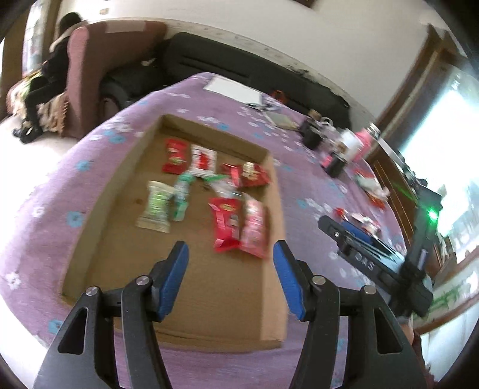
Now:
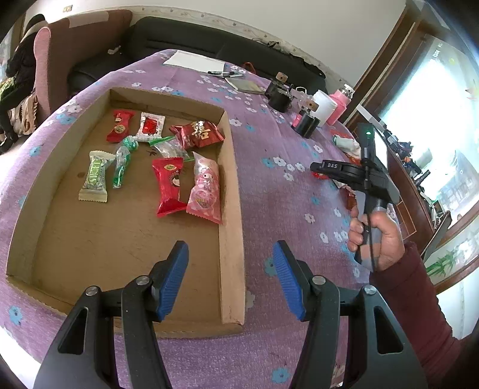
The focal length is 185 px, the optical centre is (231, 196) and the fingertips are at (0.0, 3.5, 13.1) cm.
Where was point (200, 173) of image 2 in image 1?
[252, 214]
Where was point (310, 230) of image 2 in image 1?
[332, 266]
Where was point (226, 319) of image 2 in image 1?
[265, 337]
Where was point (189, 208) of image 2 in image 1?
[242, 245]
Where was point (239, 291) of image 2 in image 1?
[279, 314]
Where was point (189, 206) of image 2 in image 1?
[242, 244]
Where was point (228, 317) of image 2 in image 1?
[267, 336]
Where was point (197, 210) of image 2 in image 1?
[249, 247]
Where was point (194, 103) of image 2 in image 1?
[243, 142]
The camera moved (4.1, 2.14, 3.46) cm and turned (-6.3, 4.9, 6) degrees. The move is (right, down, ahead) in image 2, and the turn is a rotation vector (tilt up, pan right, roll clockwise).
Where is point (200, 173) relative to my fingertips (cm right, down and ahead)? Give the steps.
Same point in image 1: (252, 214)
Lens distortion: small
Without the rotation = (252, 214) rotated by (6.3, -4.9, -6) degrees = (237, 192)
Parallax in x = 237 - 200 = 37 px
Pixels from centre = 237 - 231 = 6 px
Depth = (focal length * move right - pixels from centre * move ahead) / parallax = (185 * 4.1 - 6 * 3.46) / 37 = (758.5 - 20.76) / 37 = 737.74 / 37 = 19.9 cm
Right of the camera = (x - centre x) * depth / focal length = (200 - 231) * 19.9 / 185 = -3.3 cm
Down from the camera = (y - centre y) * depth / focal length = (173 - 196) * 19.9 / 185 = -2.5 cm
From the fingertips = (right, down, depth) - fingertips = (-3.3, -2.5, 19.9) - (0.0, 3.5, 13.1) = (-3.3, -6.0, 6.8) cm
If I closed now, would that point be between the fingertips? no
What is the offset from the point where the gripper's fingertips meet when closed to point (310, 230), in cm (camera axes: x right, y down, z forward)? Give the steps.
Same point in image 1: (332, 266)
Lens distortion: too large to triangulate
Depth ≈ 24.9 cm
Right of the camera ≈ 11.5 cm
Down from the camera ≈ 5.0 cm
From the fingertips = (right, down, depth) - fingertips = (11.5, 5.0, 24.9) - (0.0, 3.5, 13.1) = (11.5, 1.5, 11.8) cm
If I closed now, would that point be between the fingertips? no
